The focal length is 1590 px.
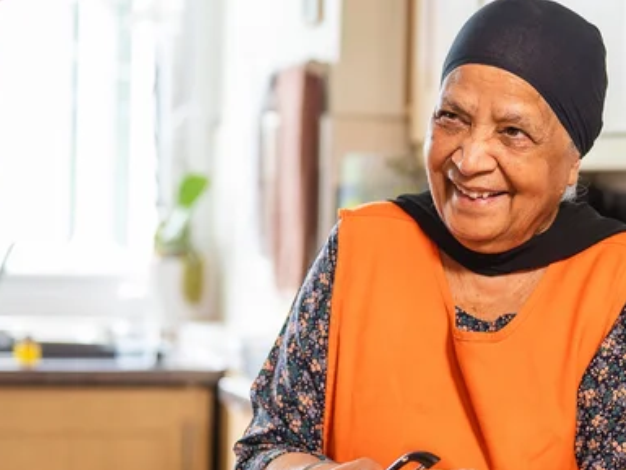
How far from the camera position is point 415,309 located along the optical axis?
171 cm

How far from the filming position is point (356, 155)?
353cm

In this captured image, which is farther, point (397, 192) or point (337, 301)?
point (397, 192)

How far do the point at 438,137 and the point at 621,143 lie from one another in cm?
88

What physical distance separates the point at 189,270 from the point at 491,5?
2778 mm

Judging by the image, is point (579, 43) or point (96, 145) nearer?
point (579, 43)

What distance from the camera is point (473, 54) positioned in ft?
5.43

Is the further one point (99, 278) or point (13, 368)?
point (99, 278)

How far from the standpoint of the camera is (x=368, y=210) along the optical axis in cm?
179

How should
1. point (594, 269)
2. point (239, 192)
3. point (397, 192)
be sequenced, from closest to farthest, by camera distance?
1. point (594, 269)
2. point (397, 192)
3. point (239, 192)

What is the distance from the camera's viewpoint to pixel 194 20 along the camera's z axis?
4.60 m

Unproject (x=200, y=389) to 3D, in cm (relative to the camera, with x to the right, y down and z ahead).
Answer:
(-26, 36, 372)

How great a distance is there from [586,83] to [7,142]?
10.0 ft

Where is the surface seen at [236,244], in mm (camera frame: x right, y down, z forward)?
(-207, 27, 4318)

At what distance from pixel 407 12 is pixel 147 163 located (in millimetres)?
1304

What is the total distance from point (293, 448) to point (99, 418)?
2.08 meters

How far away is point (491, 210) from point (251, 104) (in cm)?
250

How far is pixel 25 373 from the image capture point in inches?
143

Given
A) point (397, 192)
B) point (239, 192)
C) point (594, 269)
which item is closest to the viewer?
point (594, 269)

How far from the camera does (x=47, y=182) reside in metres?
4.54

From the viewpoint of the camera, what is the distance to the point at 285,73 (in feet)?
12.1

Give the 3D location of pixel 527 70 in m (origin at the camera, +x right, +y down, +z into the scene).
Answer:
(0.22, -0.17, 1.63)

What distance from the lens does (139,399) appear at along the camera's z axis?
3.70m
